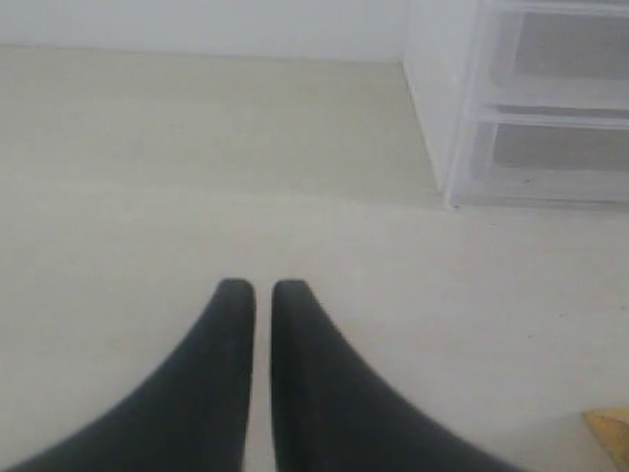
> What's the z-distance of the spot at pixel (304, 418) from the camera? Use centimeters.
7 cm
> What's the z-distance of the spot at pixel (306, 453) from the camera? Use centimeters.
7 cm
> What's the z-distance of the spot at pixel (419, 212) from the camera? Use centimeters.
49 cm
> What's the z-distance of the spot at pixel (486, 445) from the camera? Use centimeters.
34 cm
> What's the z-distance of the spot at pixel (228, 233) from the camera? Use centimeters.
45 cm
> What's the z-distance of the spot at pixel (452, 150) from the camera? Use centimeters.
47 cm
